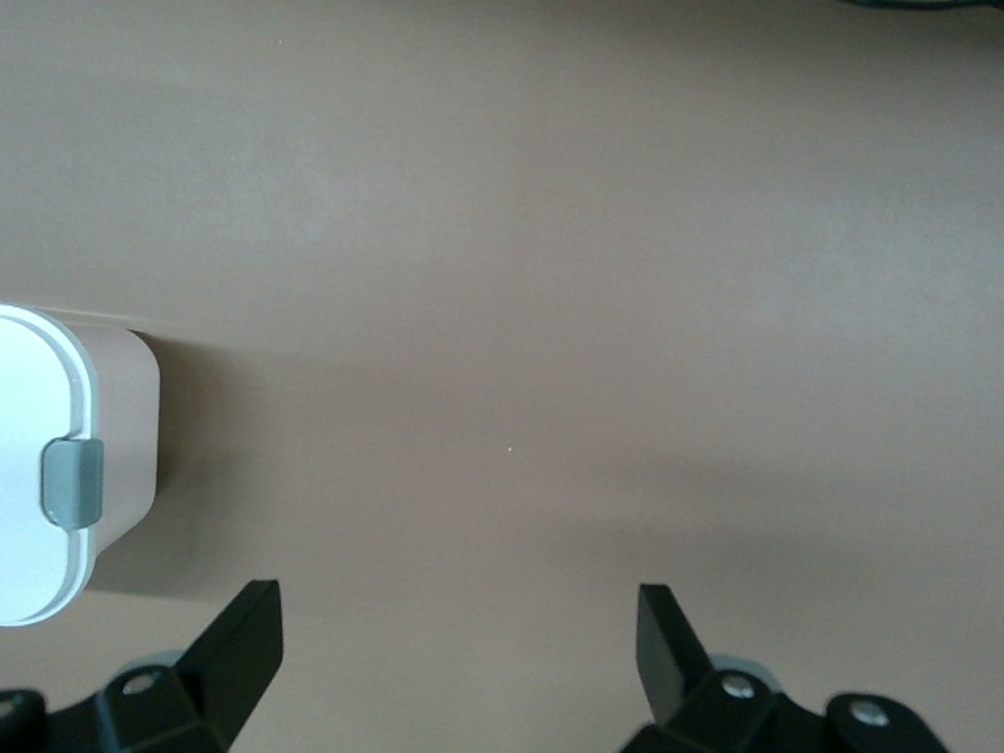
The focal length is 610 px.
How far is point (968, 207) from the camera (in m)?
0.557
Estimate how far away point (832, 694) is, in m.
0.622
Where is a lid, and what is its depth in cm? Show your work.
Position in the image: (50, 446)
Edges: (51, 319), (51, 615)
Apparent size = 615 − 319 = 296 px
Actual size ≈ 22.1 cm
Depth = focal length × actual size / apparent size = 610 × 22.1 / 296 = 45.5 cm
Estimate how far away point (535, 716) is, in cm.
62.4
